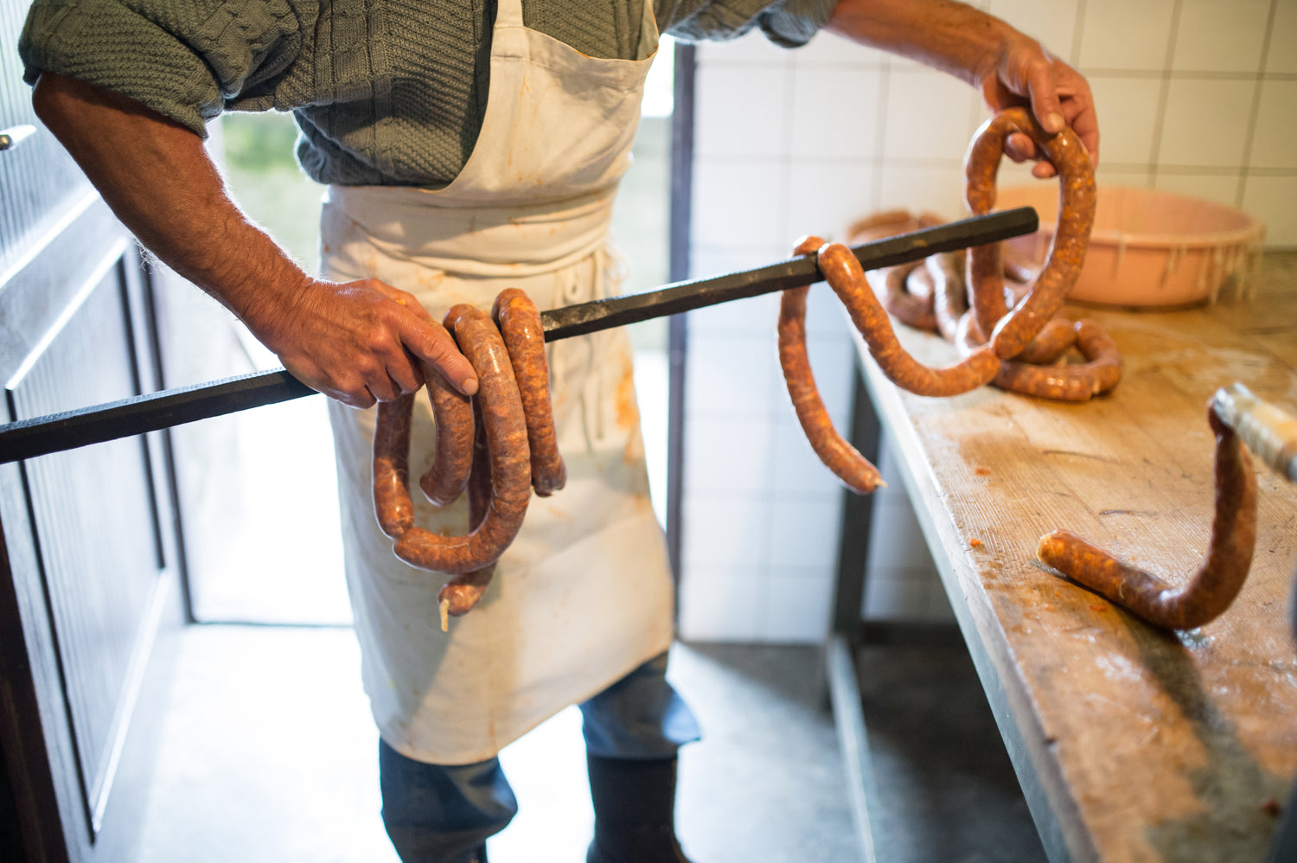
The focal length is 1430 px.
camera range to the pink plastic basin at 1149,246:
1468 mm
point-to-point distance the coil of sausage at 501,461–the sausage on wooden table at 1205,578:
497 mm
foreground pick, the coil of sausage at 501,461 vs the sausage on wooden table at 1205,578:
The sausage on wooden table
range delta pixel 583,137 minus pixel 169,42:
194 mm
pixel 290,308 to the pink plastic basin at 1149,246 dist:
892 mm
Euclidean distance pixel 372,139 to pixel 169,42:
183 mm
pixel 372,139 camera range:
1112 mm
